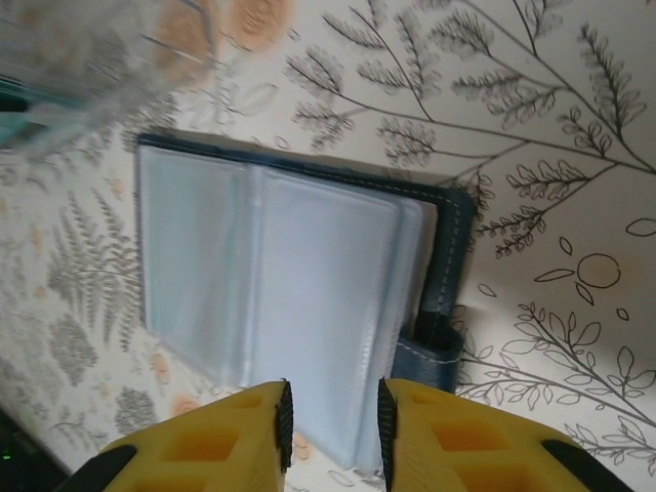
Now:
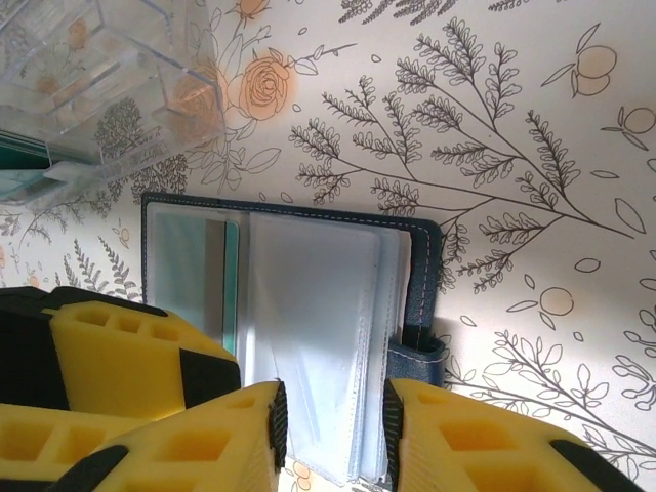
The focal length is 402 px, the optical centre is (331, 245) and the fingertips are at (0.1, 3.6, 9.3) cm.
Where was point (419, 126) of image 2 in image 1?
[438, 51]
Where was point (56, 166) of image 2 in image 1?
[36, 108]
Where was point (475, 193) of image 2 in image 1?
[504, 135]
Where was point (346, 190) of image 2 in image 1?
[350, 133]
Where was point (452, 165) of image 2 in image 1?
[477, 101]
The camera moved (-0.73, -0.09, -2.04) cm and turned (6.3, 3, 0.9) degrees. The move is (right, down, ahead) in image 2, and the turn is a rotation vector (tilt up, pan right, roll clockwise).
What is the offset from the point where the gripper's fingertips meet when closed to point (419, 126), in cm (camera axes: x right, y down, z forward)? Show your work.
In image 1: (438, 51)
Lens distortion: small
Without the rotation = (438, 51) rotated by (-6.3, -3, -0.9) degrees = (409, 103)
Parallax in y = 103 - 126 = -23 px
Pixels from centre = 103 - 245 = -142 px
Depth = (focal length * move down - pixels from centre * move ahead) / parallax = (402 * (-0.09) - (-142) * (-2.04)) / (-23) = (-36.18 - 289.68) / (-23) = -325.86 / (-23) = 14.2 cm
Right of the camera = (x - centre x) * depth / focal length = (419 - 331) * 14.2 / 402 = 3.1 cm
Down from the camera = (y - centre y) * depth / focal length = (126 - 245) * 14.2 / 402 = -4.2 cm
Offset = (right, down, depth) - fingertips = (3.1, -4.2, 14.2) - (0.1, 3.6, 9.3) = (3.0, -7.8, 4.9) cm
Would the fingertips close on that exact spot? no
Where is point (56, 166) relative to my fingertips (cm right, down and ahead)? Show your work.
In image 1: (36, 108)
Lens distortion: small
Without the rotation = (36, 108) rotated by (-6.3, -3, -0.9) degrees = (10, 156)
Parallax in x = 10 - 56 = -46 px
Pixels from centre = 10 - 331 = -321 px
Depth = (focal length * move right - pixels from centre * move ahead) / parallax = (402 * (-0.73) - (-321) * (-2.04)) / (-46) = (-293.46 - 654.84) / (-46) = -948.3 / (-46) = 20.6 cm
Right of the camera ≈ -14.3 cm
Down from the camera ≈ -4.1 cm
Offset = (right, down, depth) - fingertips = (-14.3, -4.1, 20.6) - (0.1, 3.6, 9.3) = (-14.4, -7.7, 11.3) cm
Would the fingertips close on that exact spot? no
